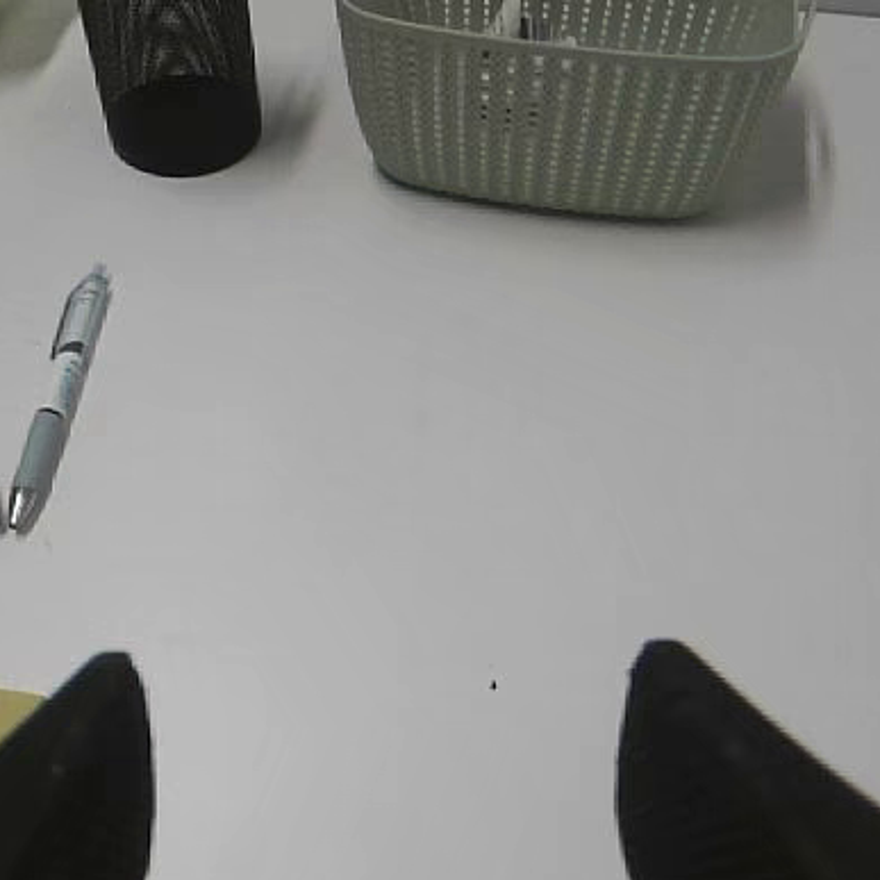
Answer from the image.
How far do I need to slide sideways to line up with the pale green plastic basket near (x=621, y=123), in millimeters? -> Right 100 mm
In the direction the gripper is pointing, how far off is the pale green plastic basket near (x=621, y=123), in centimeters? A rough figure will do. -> 37 cm
